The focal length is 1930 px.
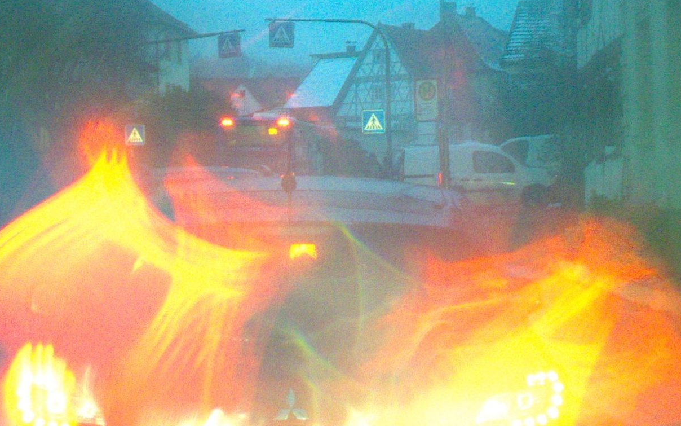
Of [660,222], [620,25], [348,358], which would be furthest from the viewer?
[620,25]

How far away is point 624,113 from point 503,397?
73.9ft

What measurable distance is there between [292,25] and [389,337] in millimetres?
58760

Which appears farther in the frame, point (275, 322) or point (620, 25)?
point (620, 25)

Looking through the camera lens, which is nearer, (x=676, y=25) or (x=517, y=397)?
(x=517, y=397)

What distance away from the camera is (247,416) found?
16.1ft

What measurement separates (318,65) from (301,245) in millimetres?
58242

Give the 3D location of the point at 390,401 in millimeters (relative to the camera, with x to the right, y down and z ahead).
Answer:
(126, 477, 4926)

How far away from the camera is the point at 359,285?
16.5 feet

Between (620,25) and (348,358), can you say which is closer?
(348,358)

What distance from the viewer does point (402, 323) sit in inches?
202

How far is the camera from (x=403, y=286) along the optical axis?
5.04 metres

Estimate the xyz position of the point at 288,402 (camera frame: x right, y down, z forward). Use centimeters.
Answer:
(-13, 48, 493)

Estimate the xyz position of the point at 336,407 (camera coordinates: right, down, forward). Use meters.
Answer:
(-0.01, 0.49, 4.91)

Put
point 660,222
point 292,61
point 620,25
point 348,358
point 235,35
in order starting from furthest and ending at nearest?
point 235,35
point 292,61
point 620,25
point 660,222
point 348,358

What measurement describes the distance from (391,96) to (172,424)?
192 ft

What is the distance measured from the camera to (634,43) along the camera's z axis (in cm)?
2659

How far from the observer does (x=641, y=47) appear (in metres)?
23.6

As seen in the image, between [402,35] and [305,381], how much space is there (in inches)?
2305

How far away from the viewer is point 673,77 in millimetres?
20746

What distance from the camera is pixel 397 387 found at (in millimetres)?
4951

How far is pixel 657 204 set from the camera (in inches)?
890

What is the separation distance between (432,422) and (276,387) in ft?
1.35
